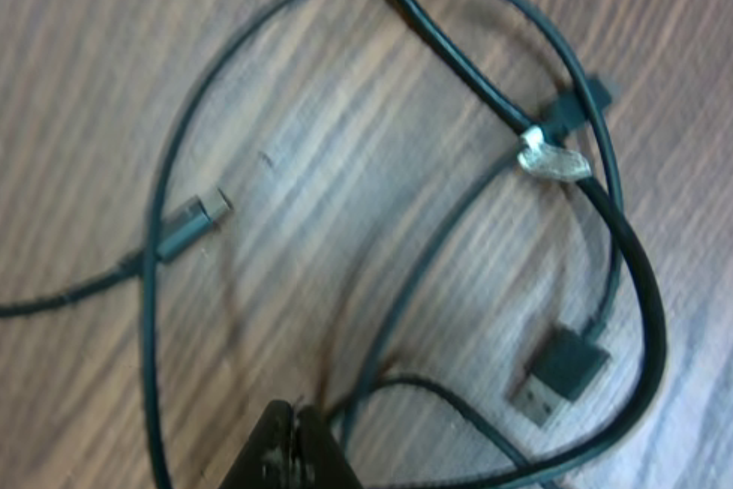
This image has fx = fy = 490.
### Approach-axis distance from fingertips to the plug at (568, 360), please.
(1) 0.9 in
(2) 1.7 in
(2) 1.7 in

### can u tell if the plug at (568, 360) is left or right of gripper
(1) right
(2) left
(1) right

